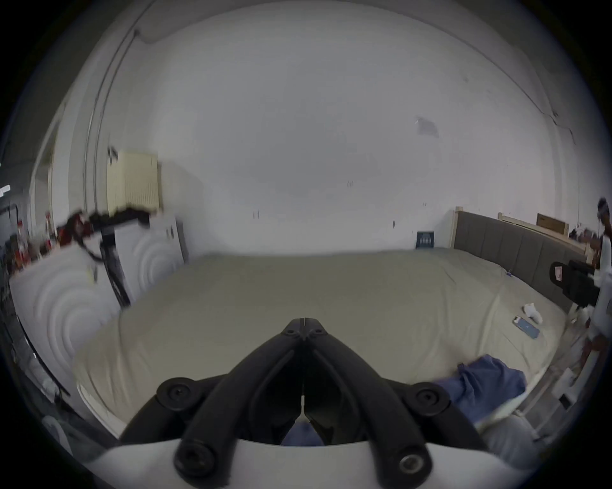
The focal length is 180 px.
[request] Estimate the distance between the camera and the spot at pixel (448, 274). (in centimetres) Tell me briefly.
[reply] The spot at pixel (448, 274) is at a depth of 74.5cm.
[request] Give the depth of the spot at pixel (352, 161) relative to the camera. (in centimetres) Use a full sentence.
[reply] The camera is separated from the spot at pixel (352, 161) by 109.1cm.
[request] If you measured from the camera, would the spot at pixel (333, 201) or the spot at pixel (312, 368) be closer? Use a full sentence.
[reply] In this photo, of the spot at pixel (333, 201) and the spot at pixel (312, 368), the one closer to the camera is the spot at pixel (312, 368).
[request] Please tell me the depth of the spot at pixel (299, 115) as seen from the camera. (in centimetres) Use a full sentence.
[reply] Looking through the camera, the spot at pixel (299, 115) is about 100.1cm away.
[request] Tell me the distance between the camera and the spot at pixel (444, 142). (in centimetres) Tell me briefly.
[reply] The spot at pixel (444, 142) is at a depth of 102.0cm.
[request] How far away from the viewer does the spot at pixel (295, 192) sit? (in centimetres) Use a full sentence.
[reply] From the lens, the spot at pixel (295, 192) is about 114.5cm away.
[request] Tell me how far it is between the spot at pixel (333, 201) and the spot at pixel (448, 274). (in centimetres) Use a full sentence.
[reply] The estimated distance from the spot at pixel (448, 274) to the spot at pixel (333, 201) is 82.4cm.
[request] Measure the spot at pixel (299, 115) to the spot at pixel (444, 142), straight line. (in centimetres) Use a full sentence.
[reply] The spot at pixel (444, 142) lies at a distance from the spot at pixel (299, 115) of about 115.9cm.
